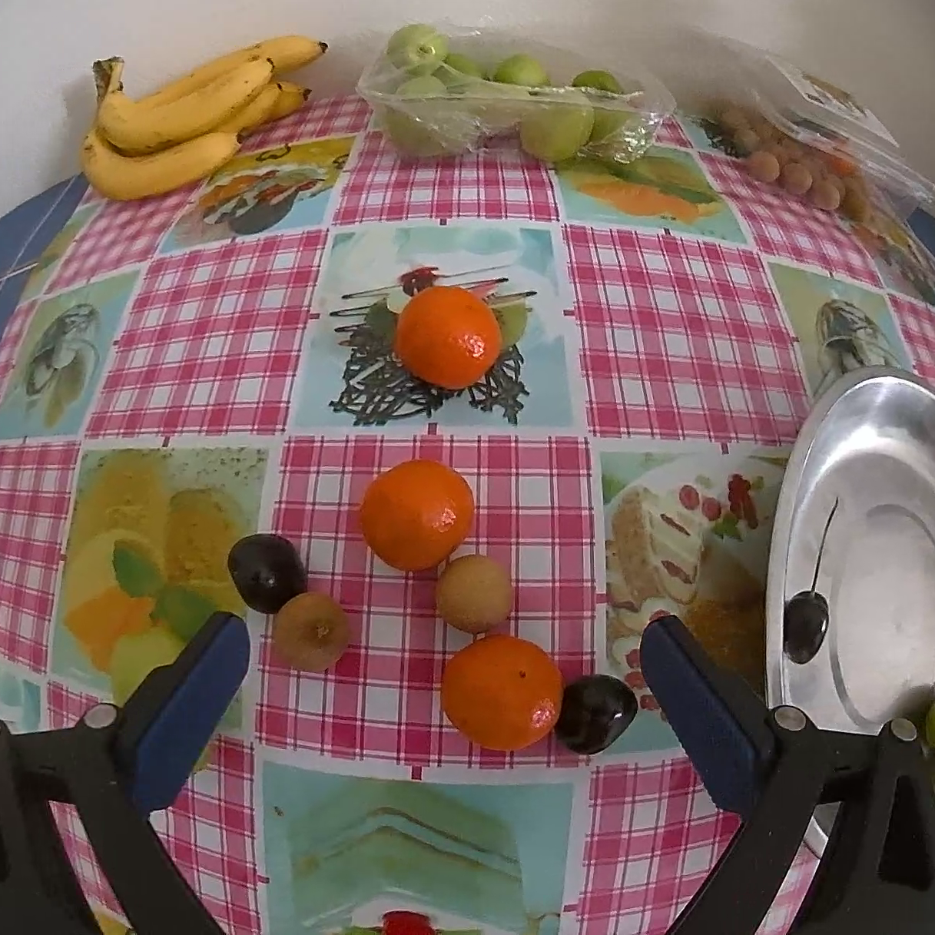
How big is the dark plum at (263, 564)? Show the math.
Physical size ≈ 2.6 cm
Edges: (249, 535), (284, 605)
Size in pixels = √((284 - 249)² + (605 - 535)²) = 78 px
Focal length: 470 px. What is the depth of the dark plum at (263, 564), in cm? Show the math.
Distance from the camera = focal length · physical size / size in pixels = 470 · 2.6 / 78 = 15.7 cm
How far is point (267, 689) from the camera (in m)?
0.153
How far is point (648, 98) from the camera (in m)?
0.187
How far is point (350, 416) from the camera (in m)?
0.188
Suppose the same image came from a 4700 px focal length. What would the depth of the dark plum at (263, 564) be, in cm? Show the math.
Distance from the camera = focal length · physical size / size in pixels = 4700 · 2.6 / 78 = 156.7 cm
